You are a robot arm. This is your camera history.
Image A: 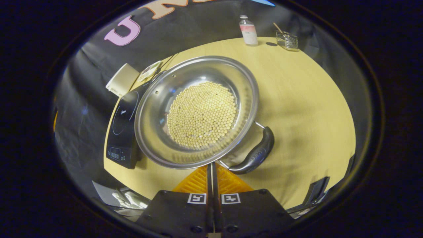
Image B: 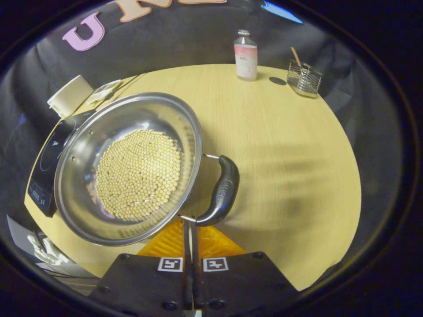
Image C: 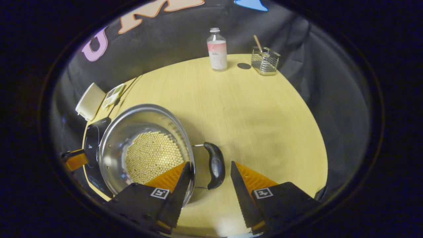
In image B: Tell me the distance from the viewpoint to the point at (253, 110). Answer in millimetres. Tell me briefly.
The point at (253, 110) sits about 284 mm away.
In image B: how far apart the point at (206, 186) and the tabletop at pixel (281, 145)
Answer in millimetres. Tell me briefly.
Somewhere around 157 mm.
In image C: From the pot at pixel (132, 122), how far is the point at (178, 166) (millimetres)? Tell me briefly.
I'd say 188 mm.
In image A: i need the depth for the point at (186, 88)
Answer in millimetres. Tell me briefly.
The depth is 278 mm.
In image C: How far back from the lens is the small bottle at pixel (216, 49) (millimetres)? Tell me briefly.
That's 266 mm.
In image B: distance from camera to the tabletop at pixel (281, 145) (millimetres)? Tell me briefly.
Looks like 235 mm.
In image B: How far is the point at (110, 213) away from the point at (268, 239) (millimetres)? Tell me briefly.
About 253 mm apart.
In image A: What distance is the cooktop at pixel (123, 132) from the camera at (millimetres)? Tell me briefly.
The cooktop at pixel (123, 132) sits about 261 mm away.
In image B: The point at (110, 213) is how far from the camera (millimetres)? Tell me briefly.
It's roughly 175 mm from the lens.
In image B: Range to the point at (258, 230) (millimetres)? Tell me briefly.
Roughly 168 mm from the viewpoint.
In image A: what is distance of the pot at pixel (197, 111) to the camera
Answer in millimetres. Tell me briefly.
It's 247 mm away.
